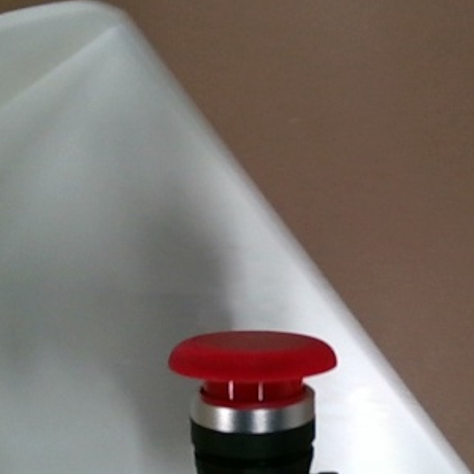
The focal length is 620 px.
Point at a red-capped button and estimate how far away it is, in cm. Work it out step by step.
Position in the image: (244, 366)
Edge pixels: (172, 368), (330, 368)
Size in the image = 330 − 172 = 158 px
Actual size ≈ 3.5 cm
Distance = focal length × actual size / size in the image = 620 × 3.5 / 158 = 13.7 cm
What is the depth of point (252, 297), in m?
0.233
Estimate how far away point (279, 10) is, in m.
0.262
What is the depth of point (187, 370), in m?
0.135
